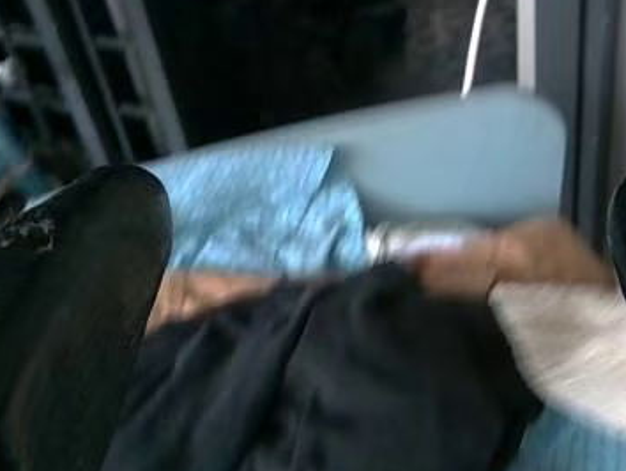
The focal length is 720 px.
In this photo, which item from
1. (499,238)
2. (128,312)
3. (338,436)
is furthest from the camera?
(499,238)

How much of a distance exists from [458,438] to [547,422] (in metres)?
0.043

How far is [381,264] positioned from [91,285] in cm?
28.7

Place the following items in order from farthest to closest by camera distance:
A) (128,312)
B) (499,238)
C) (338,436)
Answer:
(499,238)
(338,436)
(128,312)

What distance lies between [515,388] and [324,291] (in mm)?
101

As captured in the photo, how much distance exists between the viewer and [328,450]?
0.295 m

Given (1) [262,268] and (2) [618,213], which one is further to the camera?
(1) [262,268]

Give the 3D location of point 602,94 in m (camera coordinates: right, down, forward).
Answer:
(0.318, -0.154, 0.758)

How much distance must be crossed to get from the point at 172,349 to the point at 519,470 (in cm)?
17.4

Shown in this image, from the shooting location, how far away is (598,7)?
27.31 inches

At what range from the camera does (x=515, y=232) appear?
15.40 inches

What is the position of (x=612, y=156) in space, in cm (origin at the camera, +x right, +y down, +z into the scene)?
(35.3, -9.2, 81.8)

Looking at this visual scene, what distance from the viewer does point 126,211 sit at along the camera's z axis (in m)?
0.089

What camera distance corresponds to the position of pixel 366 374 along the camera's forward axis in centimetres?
30.8

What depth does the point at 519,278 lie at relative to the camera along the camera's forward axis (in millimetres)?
364

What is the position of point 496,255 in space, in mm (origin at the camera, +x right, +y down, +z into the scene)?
(96, 10, 373)

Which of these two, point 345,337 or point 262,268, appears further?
point 262,268

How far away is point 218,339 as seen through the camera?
0.355m

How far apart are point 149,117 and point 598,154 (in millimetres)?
753

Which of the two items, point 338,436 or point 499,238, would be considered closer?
point 338,436

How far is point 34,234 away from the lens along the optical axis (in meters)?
0.077

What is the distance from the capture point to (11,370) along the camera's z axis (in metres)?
0.063
